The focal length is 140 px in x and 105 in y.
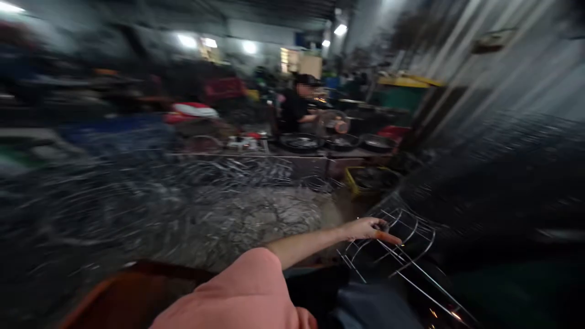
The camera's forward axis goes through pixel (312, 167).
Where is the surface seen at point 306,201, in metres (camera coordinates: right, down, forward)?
(-0.047, 0.339, 1.072)

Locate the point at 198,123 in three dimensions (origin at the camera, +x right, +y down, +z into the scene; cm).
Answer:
(-111.0, -56.7, 140.4)

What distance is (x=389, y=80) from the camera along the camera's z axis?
1.25m

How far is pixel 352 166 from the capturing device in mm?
1398

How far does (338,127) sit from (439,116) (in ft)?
3.90

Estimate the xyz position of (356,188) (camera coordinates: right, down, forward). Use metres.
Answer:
(0.352, 0.225, 1.173)

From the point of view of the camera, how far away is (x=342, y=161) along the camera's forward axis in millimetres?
1332

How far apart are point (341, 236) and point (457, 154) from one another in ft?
2.55

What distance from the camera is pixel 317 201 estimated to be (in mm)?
1120

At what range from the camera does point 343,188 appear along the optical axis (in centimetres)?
124.5

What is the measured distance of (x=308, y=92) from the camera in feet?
4.70

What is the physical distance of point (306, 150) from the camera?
1360mm

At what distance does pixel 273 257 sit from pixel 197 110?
2.16 m

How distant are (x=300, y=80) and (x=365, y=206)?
5.327ft

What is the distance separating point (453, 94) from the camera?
1.28 meters

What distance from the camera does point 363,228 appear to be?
0.33m
